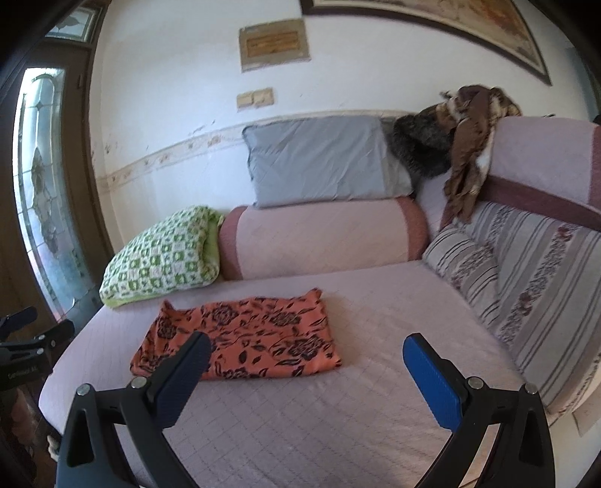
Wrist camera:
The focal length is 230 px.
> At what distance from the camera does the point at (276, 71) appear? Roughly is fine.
About 32 inches
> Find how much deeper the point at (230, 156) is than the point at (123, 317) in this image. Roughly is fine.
About 13 inches
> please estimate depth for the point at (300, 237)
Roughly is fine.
About 33 inches
